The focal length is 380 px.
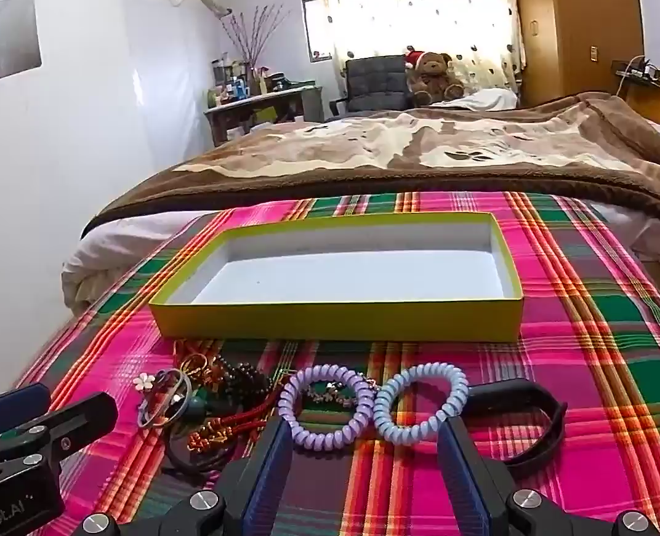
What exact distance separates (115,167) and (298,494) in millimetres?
1961

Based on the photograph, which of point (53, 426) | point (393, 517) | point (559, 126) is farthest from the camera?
point (559, 126)

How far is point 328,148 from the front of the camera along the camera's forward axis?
1.119 m

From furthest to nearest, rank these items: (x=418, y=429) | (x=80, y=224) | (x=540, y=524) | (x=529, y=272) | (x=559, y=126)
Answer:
1. (x=80, y=224)
2. (x=559, y=126)
3. (x=529, y=272)
4. (x=418, y=429)
5. (x=540, y=524)

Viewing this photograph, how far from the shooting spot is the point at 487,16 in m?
2.060

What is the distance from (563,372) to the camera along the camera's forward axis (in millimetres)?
191

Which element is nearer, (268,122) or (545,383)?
(545,383)

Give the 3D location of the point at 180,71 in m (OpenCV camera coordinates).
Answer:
(-0.987, -1.323, 2.114)

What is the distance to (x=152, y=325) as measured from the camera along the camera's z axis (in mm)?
317

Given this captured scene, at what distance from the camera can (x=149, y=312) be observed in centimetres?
34.2

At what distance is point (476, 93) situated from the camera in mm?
2297

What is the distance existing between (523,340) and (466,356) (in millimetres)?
43

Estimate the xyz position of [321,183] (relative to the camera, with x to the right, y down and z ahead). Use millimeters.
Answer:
(-16, -152, 667)

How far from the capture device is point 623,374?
0.177m

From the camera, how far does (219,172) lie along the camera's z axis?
955 millimetres

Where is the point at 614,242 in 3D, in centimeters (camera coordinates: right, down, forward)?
(28.9, -4.0, 31.2)

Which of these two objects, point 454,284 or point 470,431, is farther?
point 454,284

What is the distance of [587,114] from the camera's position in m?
1.290

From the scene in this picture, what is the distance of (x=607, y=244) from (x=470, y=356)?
231 mm

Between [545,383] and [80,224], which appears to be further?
[80,224]

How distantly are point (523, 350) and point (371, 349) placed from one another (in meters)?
0.100

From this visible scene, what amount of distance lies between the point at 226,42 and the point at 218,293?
2917 millimetres

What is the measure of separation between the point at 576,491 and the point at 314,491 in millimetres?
127
